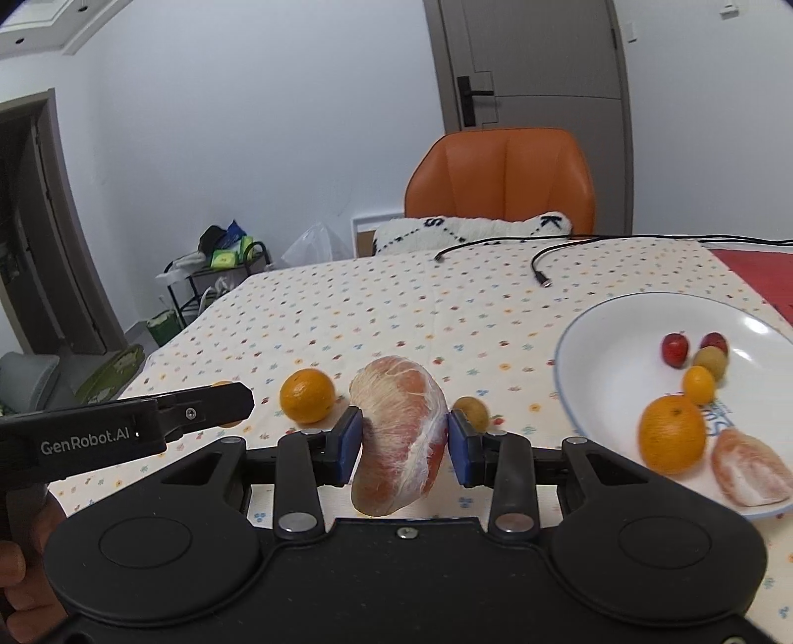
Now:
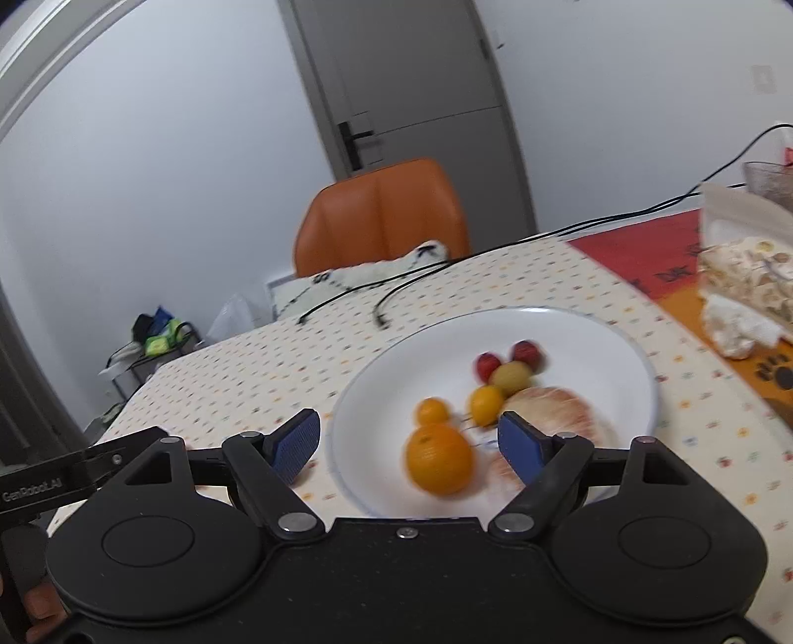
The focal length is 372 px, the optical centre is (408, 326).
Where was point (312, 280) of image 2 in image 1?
[424, 223]
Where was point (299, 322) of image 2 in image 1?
[434, 259]
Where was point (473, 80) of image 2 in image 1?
[599, 67]
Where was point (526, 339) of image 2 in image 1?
[717, 332]
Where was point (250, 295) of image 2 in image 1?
[333, 226]
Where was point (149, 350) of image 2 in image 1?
[214, 263]
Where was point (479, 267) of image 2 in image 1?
[630, 250]
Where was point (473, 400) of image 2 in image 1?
[690, 377]
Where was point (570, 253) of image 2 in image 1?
[715, 261]
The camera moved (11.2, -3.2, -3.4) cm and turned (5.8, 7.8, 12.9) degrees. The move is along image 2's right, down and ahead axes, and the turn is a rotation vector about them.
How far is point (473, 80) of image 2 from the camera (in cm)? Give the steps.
Match in image 1: (599, 67)
Lens distortion: too large to triangulate
Depth by eye ≈ 142.0 cm
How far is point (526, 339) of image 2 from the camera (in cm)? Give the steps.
Match in image 1: (717, 332)
Lens distortion: too large to triangulate
Depth by eye ≈ 28.1 cm
